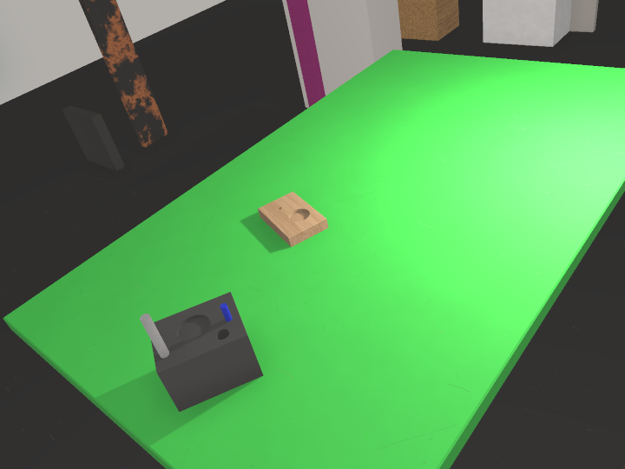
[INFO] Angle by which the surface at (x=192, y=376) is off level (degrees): 90
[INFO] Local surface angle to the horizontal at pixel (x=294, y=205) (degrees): 1
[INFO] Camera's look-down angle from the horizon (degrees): 36
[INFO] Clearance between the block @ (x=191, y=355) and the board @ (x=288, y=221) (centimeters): 17.4
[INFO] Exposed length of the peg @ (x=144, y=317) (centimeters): 6.0
